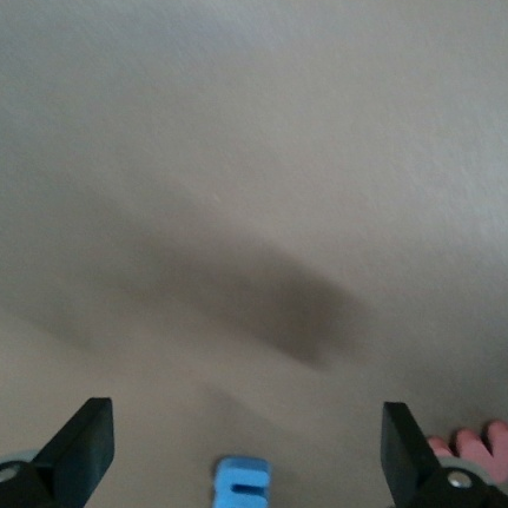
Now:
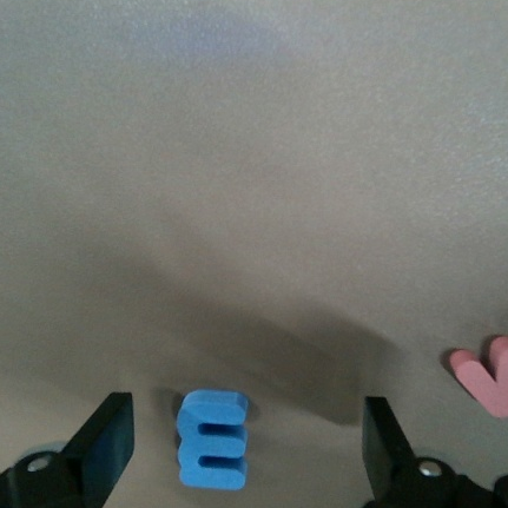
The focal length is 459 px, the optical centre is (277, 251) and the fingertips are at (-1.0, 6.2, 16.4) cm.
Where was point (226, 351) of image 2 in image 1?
[248, 425]
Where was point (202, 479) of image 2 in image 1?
out of view
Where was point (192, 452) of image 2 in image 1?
[225, 504]
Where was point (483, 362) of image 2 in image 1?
[452, 449]
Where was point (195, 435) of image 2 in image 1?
[228, 492]
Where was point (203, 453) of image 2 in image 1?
[233, 506]
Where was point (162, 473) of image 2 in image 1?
out of view
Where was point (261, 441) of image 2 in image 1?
[282, 500]
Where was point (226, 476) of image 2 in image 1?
out of view
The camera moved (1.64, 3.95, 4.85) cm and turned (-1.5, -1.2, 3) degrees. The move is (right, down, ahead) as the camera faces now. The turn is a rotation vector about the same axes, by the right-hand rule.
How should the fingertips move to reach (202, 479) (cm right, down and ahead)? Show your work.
In image 1: out of view, so can't triangulate
Depth by eye: about 16.1 cm
Right of the camera = (x - centre x) * depth / focal length = (202 - 277) * 16.1 / 459 = -2.6 cm
Down from the camera = (y - centre y) * depth / focal length = (479 - 251) * 16.1 / 459 = 8.0 cm
Offset = (right, down, depth) - fingertips = (-2.6, 8.0, 16.1) - (-1.0, 6.2, 16.4) = (-1.6, 1.8, -0.3) cm
Between the fingers? maybe
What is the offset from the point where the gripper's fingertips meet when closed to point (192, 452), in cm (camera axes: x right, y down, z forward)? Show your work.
In image 1: (225, 504)
Lens distortion: small
With the camera's turn undone = (225, 504) rotated by (1.5, 1.2, -3) degrees = (248, 490)
Parallax in x = 248 - 192 = 56 px
Pixels from centre = 248 - 277 = -29 px
Depth = (focal length * move right - pixels from centre * move ahead) / parallax = (459 * 1.64 - (-29) * 4.85) / 56 = (752.76 - (-140.65)) / 56 = 893.41 / 56 = 16.0 cm
Right of the camera = (x - centre x) * depth / focal length = (192 - 277) * 16.0 / 459 = -3.0 cm
Down from the camera = (y - centre y) * depth / focal length = (452 - 251) * 16.0 / 459 = 7.0 cm
Offset = (right, down, depth) - fingertips = (-3.0, 7.0, 16.0) - (-1.0, 6.2, 16.4) = (-2.0, 0.8, -0.4) cm
Between the fingers? yes
